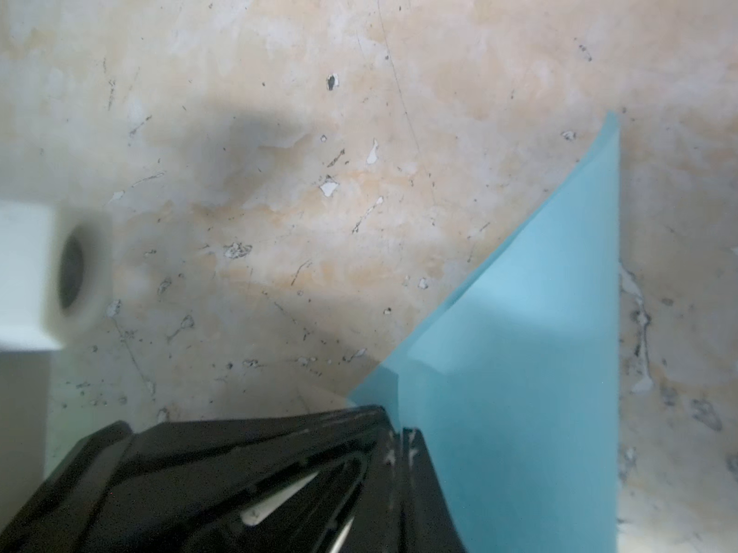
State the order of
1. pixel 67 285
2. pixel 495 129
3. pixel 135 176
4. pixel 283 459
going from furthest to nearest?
pixel 135 176
pixel 495 129
pixel 283 459
pixel 67 285

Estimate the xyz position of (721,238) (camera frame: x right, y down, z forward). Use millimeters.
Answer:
(123, -12, 99)

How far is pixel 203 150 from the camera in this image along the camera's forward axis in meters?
0.165

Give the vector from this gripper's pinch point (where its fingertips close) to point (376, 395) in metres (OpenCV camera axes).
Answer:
(-0.004, -0.002, 0.035)

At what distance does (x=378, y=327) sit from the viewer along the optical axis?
132 mm

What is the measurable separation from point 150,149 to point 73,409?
138 mm

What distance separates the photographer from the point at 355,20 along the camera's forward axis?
0.144 metres

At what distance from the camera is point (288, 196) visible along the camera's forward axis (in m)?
0.149

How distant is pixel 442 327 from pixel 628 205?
81 millimetres

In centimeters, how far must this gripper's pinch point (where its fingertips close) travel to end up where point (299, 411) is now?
6.0

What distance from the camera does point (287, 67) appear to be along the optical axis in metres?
0.153

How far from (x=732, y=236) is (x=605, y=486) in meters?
0.093

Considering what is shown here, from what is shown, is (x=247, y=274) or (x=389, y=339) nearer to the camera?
(x=389, y=339)

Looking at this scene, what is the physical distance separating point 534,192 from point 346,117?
0.088 m

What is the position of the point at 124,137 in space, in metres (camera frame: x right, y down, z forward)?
(-0.136, -0.073, 0.182)

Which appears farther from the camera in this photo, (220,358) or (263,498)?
(220,358)

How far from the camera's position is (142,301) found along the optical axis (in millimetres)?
171

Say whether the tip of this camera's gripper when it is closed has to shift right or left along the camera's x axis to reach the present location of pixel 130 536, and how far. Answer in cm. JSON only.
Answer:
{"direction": "left", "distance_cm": 5.9}

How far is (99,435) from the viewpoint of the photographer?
0.116m

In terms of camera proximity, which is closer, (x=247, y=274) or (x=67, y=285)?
(x=67, y=285)

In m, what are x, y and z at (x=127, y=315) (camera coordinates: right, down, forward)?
(-0.126, 0.019, 0.173)

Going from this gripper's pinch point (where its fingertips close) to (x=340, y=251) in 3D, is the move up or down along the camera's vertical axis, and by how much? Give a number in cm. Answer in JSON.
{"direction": "up", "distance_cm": 5.9}

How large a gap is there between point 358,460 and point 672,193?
0.142 meters

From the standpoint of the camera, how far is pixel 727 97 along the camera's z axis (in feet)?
0.328

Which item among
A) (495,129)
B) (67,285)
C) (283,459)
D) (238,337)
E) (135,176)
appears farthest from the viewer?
(135,176)

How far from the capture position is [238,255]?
15.5 cm

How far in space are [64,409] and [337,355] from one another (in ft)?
0.532
